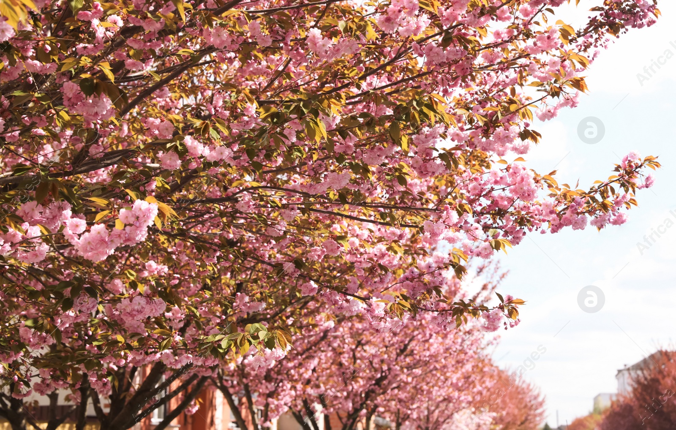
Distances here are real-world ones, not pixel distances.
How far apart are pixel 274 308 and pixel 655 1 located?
21.4ft

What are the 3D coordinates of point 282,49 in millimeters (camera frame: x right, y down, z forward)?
(-571, -1705, 5652)

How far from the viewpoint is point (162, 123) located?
5324mm

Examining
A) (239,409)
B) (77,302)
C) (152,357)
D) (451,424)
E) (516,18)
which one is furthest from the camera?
(451,424)

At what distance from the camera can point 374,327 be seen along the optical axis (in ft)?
19.1

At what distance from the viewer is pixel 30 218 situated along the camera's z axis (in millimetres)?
3926

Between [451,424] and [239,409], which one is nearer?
[239,409]

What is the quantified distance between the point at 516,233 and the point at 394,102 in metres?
2.18

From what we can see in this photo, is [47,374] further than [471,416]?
No

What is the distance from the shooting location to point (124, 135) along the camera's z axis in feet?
26.2

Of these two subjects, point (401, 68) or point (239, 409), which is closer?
point (401, 68)

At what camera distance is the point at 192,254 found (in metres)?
8.30

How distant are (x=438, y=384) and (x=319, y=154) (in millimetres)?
16533

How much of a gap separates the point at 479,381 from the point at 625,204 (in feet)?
71.4

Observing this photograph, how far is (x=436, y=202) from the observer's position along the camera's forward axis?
6637 millimetres

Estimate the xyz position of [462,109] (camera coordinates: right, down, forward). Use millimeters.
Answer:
(1194, -1011, 5273)

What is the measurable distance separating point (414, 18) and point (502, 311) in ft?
9.94

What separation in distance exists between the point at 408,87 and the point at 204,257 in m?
3.47

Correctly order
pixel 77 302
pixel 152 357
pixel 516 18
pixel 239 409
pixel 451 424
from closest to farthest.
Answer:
pixel 77 302, pixel 516 18, pixel 152 357, pixel 239 409, pixel 451 424

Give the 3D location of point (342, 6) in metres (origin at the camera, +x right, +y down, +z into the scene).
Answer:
(0.04, -2.00, 5.28)

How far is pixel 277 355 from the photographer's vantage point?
14.9 feet

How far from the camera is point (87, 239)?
3646mm

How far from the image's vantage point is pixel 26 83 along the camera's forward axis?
4.83 metres
